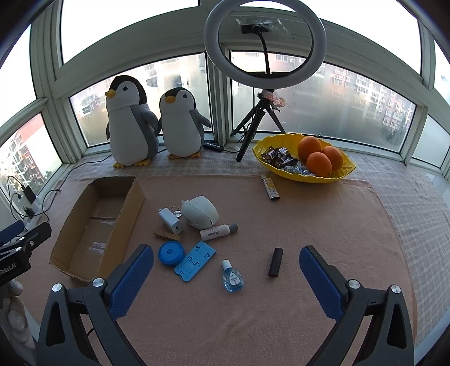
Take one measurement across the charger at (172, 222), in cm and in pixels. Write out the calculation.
True span: about 6.2 cm
Edge pixels: (159, 209), (181, 231)
Apparent span = sqrt((181 - 159)^2 + (231 - 209)^2) = 31 px
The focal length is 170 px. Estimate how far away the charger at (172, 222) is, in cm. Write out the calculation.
Distance from the camera = focal length * true span / apparent span = 170 * 6.2 / 31 = 34.0 cm
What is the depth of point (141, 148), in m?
0.483
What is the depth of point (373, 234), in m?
0.293
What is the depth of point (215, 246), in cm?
31.1
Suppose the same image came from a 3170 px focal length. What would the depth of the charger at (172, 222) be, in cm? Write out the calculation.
Distance from the camera = focal length * true span / apparent span = 3170 * 6.2 / 31 = 634.0 cm
